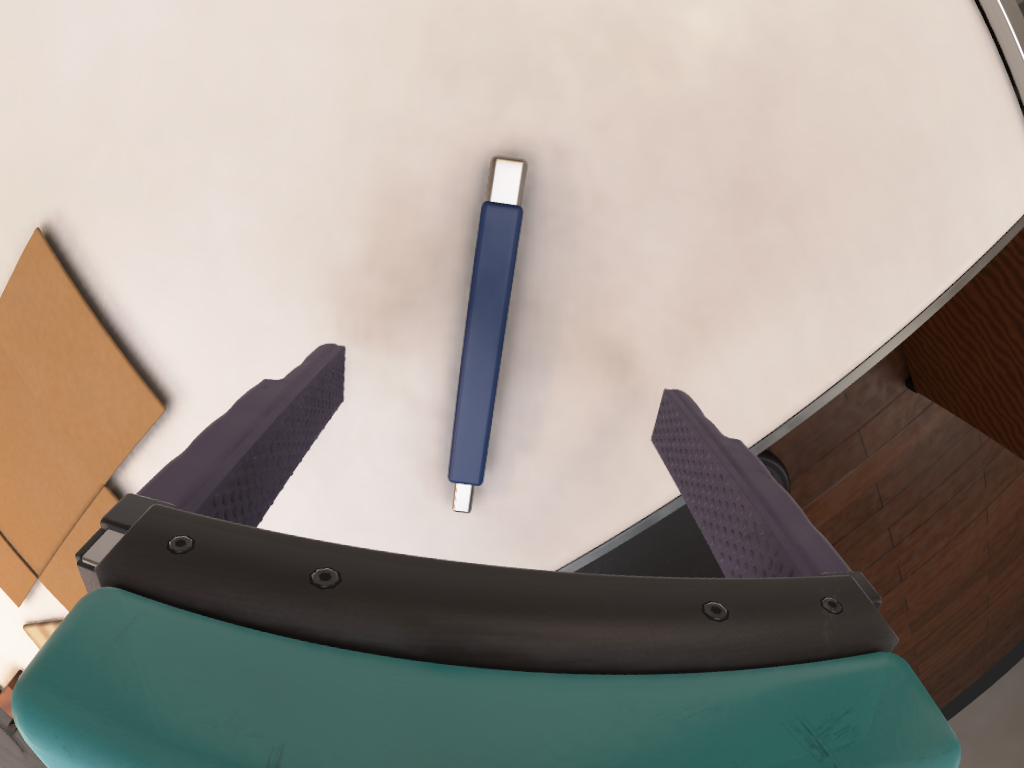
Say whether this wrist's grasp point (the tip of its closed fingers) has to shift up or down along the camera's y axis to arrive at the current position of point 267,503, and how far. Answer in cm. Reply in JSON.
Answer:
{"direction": "down", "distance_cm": 2.8}

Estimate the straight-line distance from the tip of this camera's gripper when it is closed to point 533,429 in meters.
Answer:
0.06

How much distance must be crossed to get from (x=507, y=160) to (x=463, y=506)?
0.17 m

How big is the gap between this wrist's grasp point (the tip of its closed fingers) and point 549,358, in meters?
0.05

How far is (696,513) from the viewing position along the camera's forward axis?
160 millimetres

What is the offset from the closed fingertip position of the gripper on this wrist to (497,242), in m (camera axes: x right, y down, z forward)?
(-0.003, -0.063, 0.005)

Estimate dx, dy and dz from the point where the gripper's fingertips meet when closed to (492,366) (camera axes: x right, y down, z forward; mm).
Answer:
(-5, -12, 24)

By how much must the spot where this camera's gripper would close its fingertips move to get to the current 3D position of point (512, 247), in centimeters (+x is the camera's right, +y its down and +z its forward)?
(0.4, -6.1, 0.6)

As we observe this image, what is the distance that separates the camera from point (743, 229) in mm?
227

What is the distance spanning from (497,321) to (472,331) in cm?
1.2

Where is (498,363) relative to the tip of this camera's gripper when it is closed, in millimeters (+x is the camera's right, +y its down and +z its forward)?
(-3, -13, 24)

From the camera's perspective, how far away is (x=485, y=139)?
212 mm

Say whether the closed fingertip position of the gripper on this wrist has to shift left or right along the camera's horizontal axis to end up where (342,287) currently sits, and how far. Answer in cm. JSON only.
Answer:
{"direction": "left", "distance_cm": 7.6}

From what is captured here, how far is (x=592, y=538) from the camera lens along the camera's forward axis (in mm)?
285

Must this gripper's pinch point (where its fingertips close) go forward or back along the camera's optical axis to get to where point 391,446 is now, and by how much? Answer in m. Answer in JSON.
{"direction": "forward", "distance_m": 0.054}

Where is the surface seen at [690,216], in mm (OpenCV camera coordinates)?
(83, -78, 225)

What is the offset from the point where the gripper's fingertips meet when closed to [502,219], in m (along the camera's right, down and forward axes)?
(0.000, -0.072, 0.002)

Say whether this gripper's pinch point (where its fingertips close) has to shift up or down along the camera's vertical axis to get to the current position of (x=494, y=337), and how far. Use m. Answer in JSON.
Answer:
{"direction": "up", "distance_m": 0.024}

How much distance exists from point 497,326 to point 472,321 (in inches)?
0.43

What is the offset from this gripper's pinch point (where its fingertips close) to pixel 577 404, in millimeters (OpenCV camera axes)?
(36, 6, 48)
